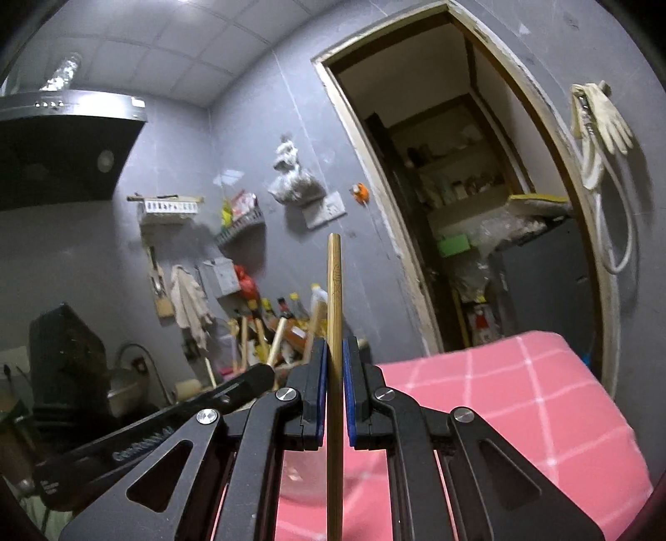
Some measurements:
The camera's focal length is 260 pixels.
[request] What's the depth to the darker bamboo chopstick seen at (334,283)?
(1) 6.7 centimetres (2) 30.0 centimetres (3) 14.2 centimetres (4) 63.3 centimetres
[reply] 3
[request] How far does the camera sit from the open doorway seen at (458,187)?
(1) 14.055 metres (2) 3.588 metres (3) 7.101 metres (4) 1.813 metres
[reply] 4
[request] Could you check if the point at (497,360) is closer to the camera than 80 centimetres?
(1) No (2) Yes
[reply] 2
